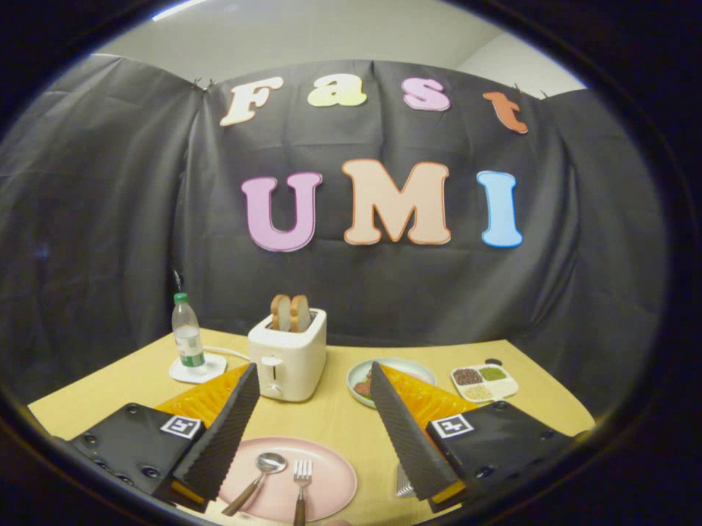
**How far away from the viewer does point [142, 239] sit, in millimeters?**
Estimated at 663 mm.

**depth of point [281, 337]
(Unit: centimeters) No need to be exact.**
Depth: 38 cm.

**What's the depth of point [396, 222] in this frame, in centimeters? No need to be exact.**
72 cm or so.

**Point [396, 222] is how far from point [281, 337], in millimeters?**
Somewhere around 520 mm.

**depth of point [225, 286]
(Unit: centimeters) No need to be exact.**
Somewhere near 79 cm.

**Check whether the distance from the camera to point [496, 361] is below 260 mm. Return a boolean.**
False

